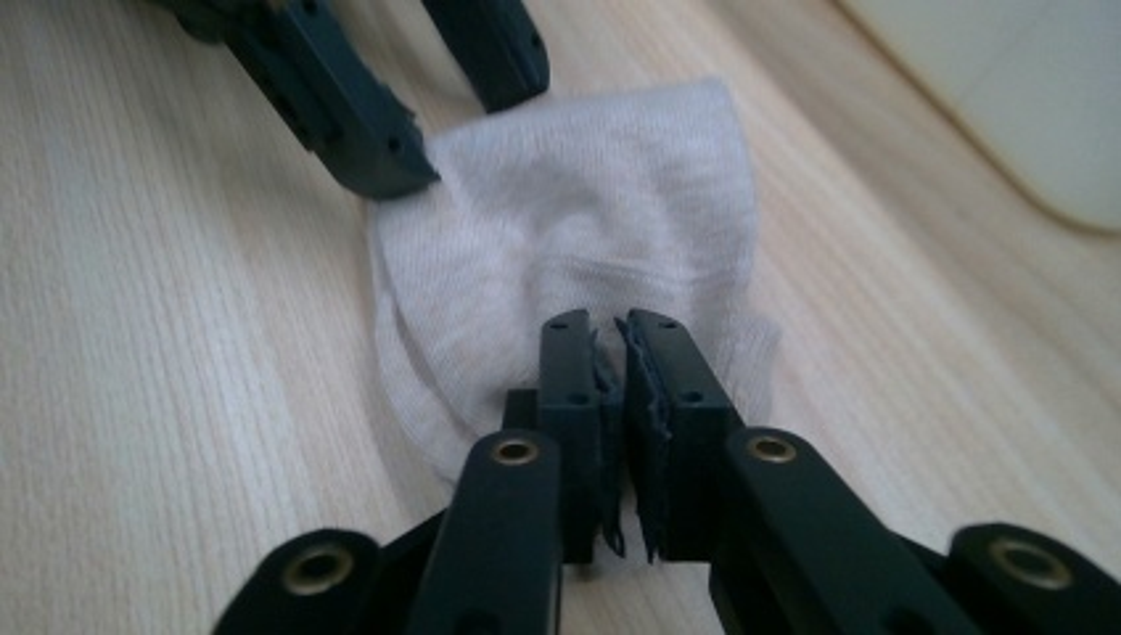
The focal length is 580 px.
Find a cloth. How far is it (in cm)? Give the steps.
Pixel: (585, 212)
Opposite edges: (377, 312), (751, 244)
Size in pixels = sqrt((751 - 377)^2 + (312 - 244)^2) = 380 px
Actual size: about 6.9 cm
Distance = focal length * actual size / size in pixels = 580 * 6.9 / 380 = 10.5 cm
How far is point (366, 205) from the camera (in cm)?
14.2
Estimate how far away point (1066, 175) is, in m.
0.151
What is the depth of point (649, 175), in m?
0.101
